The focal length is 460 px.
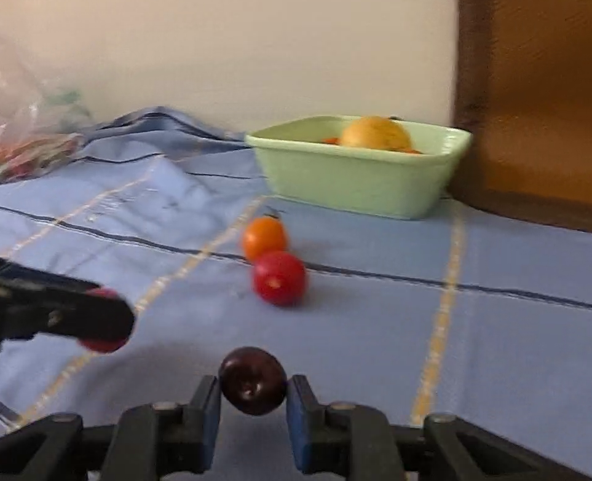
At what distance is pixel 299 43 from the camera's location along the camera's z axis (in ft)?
1.551

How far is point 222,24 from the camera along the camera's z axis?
1.585 feet

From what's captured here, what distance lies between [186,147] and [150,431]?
0.470m

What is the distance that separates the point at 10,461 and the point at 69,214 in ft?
1.112

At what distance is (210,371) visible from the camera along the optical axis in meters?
0.191

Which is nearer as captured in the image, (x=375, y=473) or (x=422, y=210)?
(x=375, y=473)

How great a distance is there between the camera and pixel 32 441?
69 millimetres

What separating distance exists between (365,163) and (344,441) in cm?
24.9

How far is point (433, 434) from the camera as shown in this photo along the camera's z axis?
0.270ft

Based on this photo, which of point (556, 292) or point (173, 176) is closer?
point (556, 292)

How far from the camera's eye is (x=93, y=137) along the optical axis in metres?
0.544

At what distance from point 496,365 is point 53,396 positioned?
0.659 ft

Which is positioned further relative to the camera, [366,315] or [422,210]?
[422,210]

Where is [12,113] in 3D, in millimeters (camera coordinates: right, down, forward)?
(-345, -166, 475)

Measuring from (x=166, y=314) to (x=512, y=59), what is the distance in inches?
15.35

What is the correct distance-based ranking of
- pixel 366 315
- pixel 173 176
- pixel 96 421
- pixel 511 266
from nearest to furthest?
pixel 96 421
pixel 366 315
pixel 511 266
pixel 173 176

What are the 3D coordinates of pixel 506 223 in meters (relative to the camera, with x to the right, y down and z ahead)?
(0.163, -0.016, 0.328)

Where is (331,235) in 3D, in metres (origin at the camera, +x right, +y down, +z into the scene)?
(0.024, -0.003, 0.309)

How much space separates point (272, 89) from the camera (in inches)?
19.98

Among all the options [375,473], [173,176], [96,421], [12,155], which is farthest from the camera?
[12,155]

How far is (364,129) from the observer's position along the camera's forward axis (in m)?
0.363

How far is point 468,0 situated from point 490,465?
42.9cm

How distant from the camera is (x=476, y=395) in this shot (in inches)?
6.84
